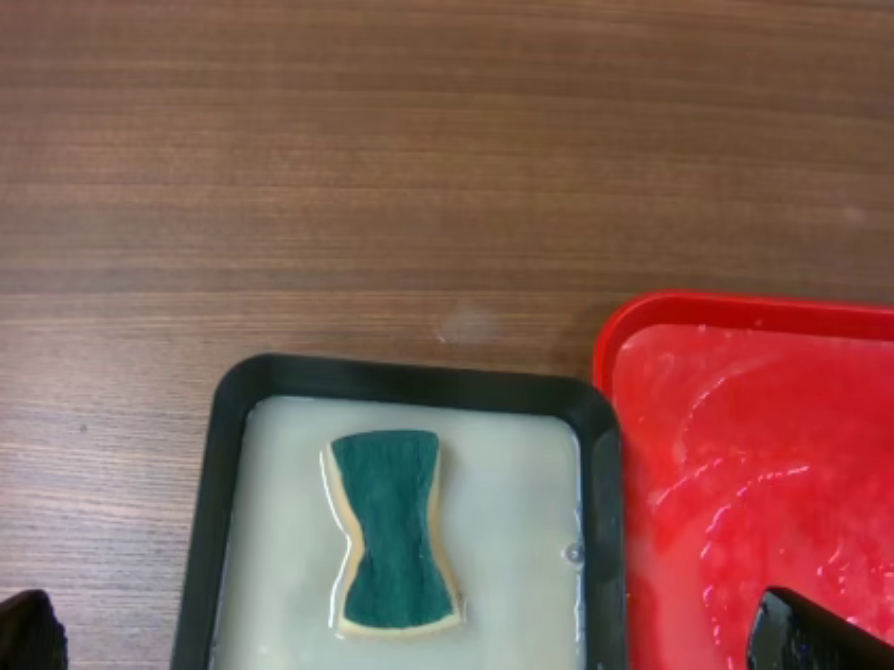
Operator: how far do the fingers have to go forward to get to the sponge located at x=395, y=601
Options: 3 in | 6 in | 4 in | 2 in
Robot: 6 in
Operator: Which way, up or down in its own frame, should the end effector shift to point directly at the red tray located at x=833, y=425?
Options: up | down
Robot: down
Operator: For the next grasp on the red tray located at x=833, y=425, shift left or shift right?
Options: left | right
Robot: right
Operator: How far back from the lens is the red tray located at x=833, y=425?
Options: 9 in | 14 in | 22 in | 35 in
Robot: 14 in
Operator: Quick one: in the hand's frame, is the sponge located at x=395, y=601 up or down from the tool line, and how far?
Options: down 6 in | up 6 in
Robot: down 6 in
